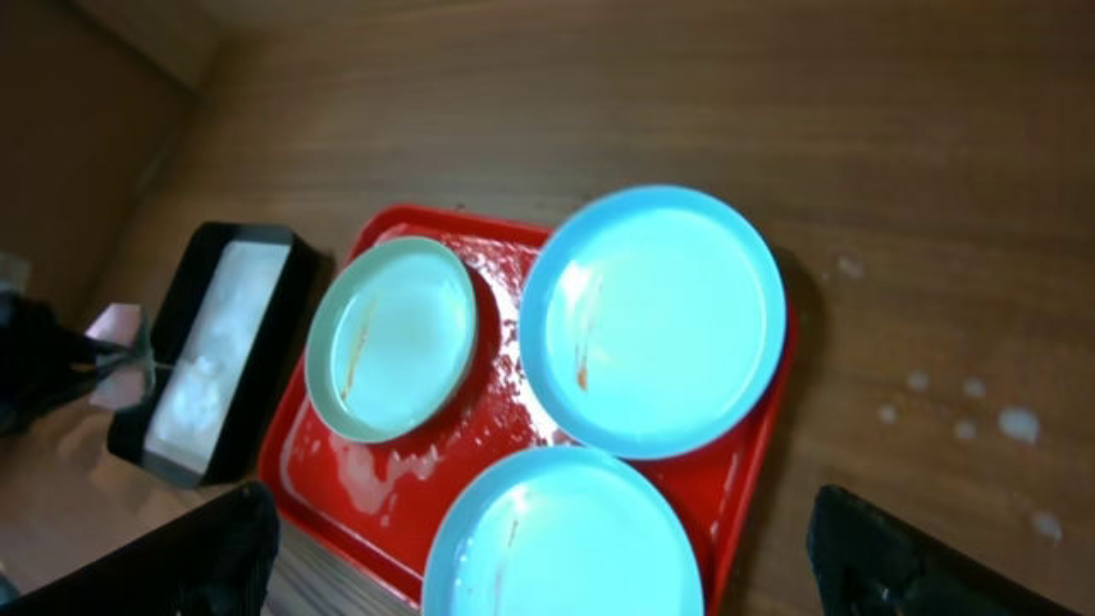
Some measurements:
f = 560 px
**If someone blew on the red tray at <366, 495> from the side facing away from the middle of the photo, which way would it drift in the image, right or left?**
right

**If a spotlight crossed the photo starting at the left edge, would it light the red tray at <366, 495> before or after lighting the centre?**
before

